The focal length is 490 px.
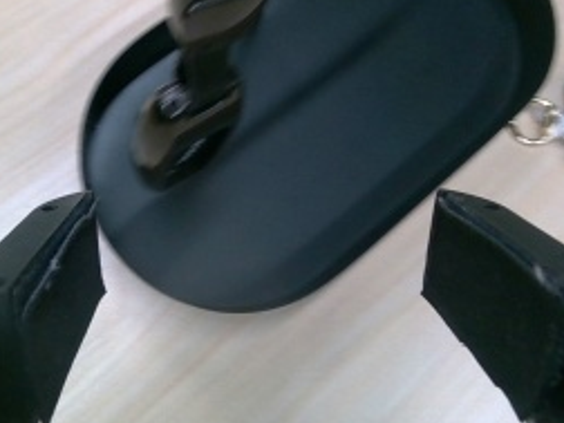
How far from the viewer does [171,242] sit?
9.68 inches

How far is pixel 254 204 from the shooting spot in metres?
0.26

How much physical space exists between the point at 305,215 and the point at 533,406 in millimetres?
193

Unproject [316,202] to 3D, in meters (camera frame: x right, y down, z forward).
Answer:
(0.018, -0.005, 0.272)

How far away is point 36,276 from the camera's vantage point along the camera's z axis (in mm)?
69

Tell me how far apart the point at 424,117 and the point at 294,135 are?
0.08 m

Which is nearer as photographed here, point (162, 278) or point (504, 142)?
point (162, 278)

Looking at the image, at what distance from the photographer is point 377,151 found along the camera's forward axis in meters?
0.29

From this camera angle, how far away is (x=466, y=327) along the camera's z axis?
95 mm

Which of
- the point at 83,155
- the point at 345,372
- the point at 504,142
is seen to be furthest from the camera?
the point at 504,142

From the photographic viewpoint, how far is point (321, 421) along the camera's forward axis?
252mm

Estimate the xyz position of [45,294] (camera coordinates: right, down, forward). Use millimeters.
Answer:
(-36, 13, 71)

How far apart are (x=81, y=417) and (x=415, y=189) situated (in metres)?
0.21

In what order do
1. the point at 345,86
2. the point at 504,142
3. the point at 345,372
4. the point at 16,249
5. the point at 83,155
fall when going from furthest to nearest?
the point at 504,142
the point at 345,86
the point at 345,372
the point at 83,155
the point at 16,249

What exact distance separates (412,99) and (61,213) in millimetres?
252

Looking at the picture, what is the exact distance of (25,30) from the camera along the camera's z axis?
0.24 metres

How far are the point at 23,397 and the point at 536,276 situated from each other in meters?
0.08

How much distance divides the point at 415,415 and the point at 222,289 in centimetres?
11.9

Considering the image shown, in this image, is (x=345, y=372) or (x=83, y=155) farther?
(x=345, y=372)

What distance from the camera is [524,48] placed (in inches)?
12.50

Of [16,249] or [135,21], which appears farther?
[135,21]

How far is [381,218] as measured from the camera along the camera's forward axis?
10.93 inches

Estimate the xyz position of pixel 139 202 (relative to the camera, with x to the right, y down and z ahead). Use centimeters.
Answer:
(-7.4, -0.5, 24.4)
